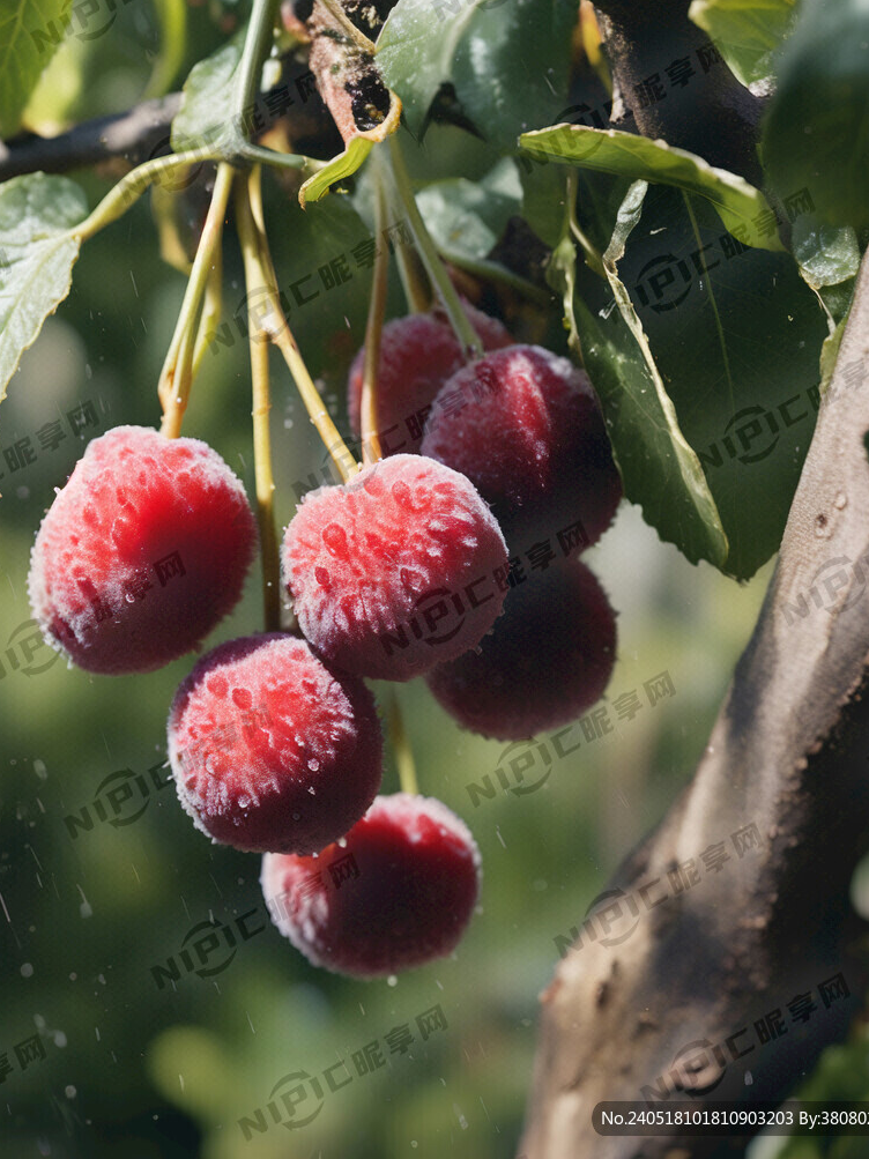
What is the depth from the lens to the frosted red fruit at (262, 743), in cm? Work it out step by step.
Edge pixels: (274, 633), (274, 853)
True size across the view ~ 2.3 cm
Size in pixels = 853 - 633 = 220 px
Focal length ~ 4260 px
Depth = focal length * true size / size in pixels = 4260 * 2.3 / 220 = 44.5 cm
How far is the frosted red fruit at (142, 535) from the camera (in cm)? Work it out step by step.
Edge pixels: (136, 426), (136, 673)
True size across the view ~ 2.6 cm
Size in pixels = 673 - 426 = 247 px
Depth = focal length * true size / size in pixels = 4260 * 2.6 / 247 = 44.8 cm
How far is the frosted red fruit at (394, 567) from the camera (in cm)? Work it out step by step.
Edge pixels: (281, 567), (508, 567)
True size across the view ~ 2.4 cm
Size in pixels = 508 - 281 = 227 px
Depth = focal length * true size / size in pixels = 4260 * 2.4 / 227 = 45.0 cm
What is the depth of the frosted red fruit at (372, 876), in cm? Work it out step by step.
Edge pixels: (261, 885), (480, 885)
True size across the view ~ 2.5 cm
Size in pixels = 480 - 261 = 219 px
Depth = focal length * true size / size in pixels = 4260 * 2.5 / 219 = 48.6 cm
